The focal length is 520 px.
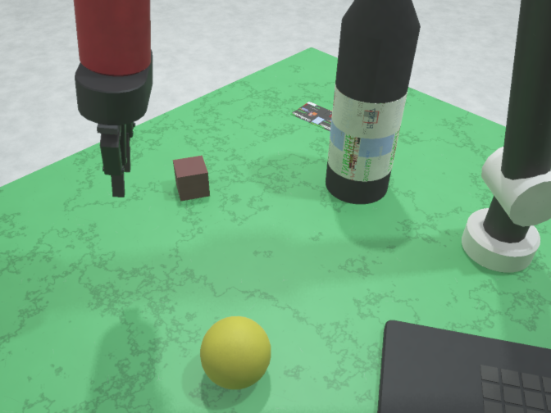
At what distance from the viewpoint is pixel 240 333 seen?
0.469 meters

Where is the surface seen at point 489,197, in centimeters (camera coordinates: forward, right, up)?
(72.2, 29.6, 1.2)

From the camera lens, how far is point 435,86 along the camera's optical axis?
2.228 metres

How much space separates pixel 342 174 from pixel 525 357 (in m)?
0.302

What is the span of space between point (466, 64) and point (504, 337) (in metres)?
2.104

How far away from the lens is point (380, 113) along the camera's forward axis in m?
0.615

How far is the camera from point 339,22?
2.736m

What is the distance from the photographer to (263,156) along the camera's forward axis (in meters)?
0.786

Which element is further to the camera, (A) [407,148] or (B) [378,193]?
(A) [407,148]

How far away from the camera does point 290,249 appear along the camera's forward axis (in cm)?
64.1

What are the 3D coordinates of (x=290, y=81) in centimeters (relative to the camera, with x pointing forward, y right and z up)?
(96.7, 2.8, 23.1)

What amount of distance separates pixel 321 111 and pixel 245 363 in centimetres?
53.3

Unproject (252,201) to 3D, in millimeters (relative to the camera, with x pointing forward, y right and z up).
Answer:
(707, -32, 6)

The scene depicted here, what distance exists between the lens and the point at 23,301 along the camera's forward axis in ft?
1.887

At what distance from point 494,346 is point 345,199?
10.49 inches

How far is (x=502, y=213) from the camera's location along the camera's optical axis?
0.587 meters

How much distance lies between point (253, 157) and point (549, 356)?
1.516 ft

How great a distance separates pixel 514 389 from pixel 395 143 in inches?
12.46

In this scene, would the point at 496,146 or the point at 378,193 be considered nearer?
the point at 378,193

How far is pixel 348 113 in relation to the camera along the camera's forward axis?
62.6cm
